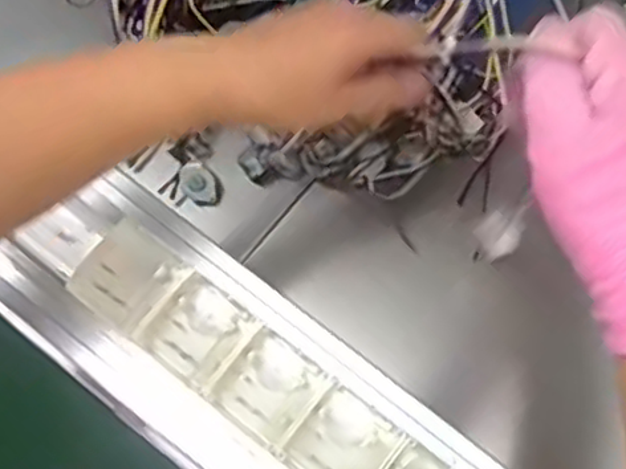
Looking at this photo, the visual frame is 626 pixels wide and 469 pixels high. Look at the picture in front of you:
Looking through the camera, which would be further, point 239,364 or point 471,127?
point 471,127

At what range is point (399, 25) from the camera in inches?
17.23

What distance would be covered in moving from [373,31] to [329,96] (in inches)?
1.64

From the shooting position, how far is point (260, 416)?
46.5 cm

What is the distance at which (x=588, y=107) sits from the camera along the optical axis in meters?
0.337

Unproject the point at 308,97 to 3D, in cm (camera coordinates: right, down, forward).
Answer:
(-0.2, -6.8, 41.6)

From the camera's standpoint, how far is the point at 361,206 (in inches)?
29.73

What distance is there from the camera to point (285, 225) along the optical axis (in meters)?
0.771

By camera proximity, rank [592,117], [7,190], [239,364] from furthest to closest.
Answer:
[239,364], [7,190], [592,117]

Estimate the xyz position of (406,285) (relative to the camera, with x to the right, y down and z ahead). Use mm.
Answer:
(85, 46, 758)

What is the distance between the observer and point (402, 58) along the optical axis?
421 mm

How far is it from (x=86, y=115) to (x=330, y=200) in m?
0.393

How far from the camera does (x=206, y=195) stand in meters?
0.642

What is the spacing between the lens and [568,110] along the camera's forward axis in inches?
13.36

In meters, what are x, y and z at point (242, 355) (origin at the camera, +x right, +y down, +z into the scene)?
(-0.038, 0.066, 0.462)

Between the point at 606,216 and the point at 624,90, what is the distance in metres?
0.051

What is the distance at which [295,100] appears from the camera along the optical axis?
0.414 metres

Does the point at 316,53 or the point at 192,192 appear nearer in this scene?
the point at 316,53

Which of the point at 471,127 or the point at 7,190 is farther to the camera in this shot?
the point at 471,127

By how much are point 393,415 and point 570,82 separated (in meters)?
0.208

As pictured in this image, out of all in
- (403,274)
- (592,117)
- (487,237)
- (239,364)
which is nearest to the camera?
(592,117)

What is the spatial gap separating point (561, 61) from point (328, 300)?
18.43 inches

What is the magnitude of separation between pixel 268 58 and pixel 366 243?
37.5 centimetres
